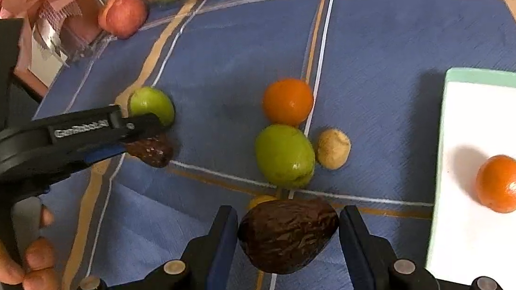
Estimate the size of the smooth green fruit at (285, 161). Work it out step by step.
Actual size: about 4.1 cm
Edges: (285, 125), (285, 187)
Size in the image = 187 - 125 = 62 px
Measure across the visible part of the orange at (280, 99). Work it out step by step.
Actual size: about 3.7 cm
Edges: (262, 97), (312, 104)
Size in the image = sqrt((312 - 262)^2 + (104 - 97)^2) = 50 px
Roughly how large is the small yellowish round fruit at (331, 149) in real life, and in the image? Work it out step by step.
Actual size: about 2.7 cm
Edges: (326, 168), (338, 129)
Size in the image = sqrt((338 - 326)^2 + (168 - 129)^2) = 41 px
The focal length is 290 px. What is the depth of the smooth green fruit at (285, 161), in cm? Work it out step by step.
Depth = focal length * actual size / size in the image = 290 * 4.1 / 62 = 19.2 cm
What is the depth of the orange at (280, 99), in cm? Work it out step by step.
Depth = focal length * actual size / size in the image = 290 * 3.7 / 50 = 21.5 cm
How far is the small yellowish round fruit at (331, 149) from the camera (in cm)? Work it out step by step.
Depth = focal length * actual size / size in the image = 290 * 2.7 / 41 = 19.1 cm
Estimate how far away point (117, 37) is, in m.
0.42
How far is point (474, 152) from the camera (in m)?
0.16
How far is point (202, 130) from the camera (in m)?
0.25
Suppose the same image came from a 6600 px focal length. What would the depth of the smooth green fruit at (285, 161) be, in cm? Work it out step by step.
Depth = focal length * actual size / size in the image = 6600 * 4.1 / 62 = 436.5 cm
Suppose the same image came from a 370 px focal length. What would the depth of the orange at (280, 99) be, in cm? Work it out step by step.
Depth = focal length * actual size / size in the image = 370 * 3.7 / 50 = 27.4 cm
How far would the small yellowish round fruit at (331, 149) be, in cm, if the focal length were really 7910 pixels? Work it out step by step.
Depth = focal length * actual size / size in the image = 7910 * 2.7 / 41 = 520.9 cm
